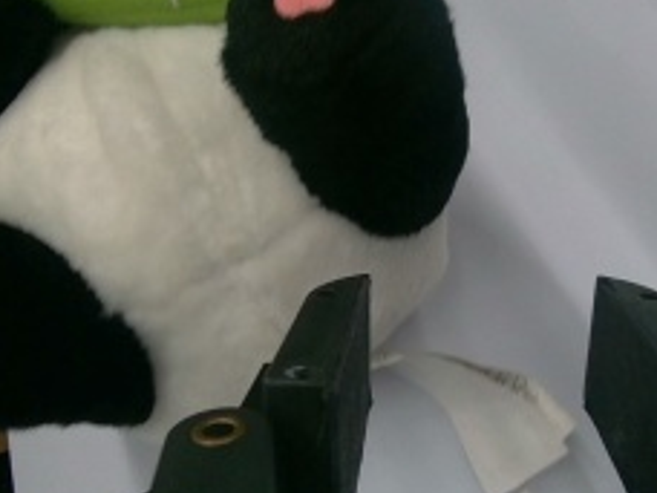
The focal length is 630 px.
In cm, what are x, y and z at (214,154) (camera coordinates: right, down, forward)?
(-2.6, -2.1, 15.2)

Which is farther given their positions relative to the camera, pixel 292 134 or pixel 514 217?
pixel 514 217

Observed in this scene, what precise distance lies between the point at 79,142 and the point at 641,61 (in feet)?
0.79

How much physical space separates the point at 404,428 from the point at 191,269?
93 millimetres

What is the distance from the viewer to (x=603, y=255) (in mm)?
223

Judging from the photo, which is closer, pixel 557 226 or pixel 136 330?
pixel 136 330

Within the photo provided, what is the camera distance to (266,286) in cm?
15.8

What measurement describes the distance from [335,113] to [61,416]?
94 mm

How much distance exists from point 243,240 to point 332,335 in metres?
0.07

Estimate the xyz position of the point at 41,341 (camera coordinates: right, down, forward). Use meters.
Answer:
(-0.060, 0.021, 0.142)

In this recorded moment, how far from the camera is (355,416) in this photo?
8.7 centimetres

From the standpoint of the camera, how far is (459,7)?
0.32 metres

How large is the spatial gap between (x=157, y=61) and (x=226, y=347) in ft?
0.23

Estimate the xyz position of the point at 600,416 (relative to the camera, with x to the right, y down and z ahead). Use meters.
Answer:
(0.043, 0.027, 0.092)

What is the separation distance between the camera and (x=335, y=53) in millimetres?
127

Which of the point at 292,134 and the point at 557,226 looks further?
the point at 557,226

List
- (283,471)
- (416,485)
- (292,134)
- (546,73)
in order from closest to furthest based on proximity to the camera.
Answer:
(283,471), (292,134), (416,485), (546,73)

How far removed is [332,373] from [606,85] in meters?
0.25

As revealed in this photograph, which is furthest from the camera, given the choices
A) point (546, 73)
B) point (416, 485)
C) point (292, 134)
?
point (546, 73)

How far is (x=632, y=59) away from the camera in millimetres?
277

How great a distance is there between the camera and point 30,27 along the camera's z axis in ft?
0.56

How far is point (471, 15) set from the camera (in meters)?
0.32

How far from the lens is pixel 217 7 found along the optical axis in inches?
6.51
